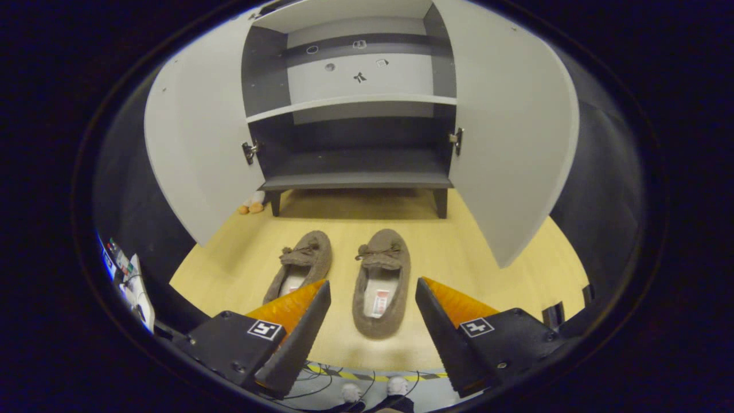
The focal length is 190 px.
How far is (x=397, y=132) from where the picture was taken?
564 millimetres

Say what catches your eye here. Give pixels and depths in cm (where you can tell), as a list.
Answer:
- open shoe cabinet [355,178]: 40.2 cm
- power strip [129,275]
- small plush toy [252,203]: 51.1 cm

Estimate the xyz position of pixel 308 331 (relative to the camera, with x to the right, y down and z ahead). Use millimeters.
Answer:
(-37, 85, 85)

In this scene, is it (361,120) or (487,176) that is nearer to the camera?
(487,176)

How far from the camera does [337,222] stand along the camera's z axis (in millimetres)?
468

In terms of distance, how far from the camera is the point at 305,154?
1.911ft

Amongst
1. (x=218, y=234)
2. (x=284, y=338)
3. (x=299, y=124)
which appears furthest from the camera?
(x=299, y=124)

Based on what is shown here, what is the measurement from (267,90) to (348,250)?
1.809ft

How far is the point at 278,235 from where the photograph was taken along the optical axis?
435 mm

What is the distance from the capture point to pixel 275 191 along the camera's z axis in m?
0.455

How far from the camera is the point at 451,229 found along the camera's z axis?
1.357ft

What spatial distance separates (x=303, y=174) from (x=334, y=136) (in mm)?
245

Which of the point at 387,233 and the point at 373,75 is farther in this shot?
the point at 373,75

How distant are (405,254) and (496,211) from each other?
0.174 m

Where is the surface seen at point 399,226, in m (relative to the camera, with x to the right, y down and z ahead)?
(0.075, 0.043, 0.441)

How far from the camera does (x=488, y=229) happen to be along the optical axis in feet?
0.724

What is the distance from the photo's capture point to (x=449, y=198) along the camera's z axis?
0.525 metres

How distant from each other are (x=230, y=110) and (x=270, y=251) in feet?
1.261
